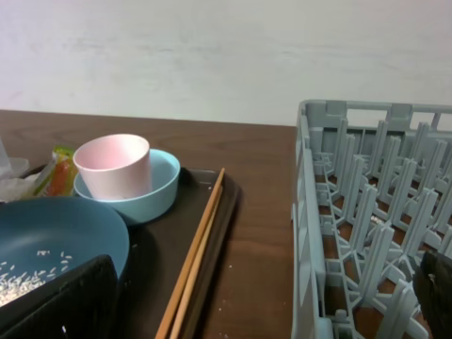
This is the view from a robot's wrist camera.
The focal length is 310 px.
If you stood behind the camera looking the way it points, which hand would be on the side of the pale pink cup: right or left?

left

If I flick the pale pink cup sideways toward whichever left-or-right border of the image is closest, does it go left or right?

left

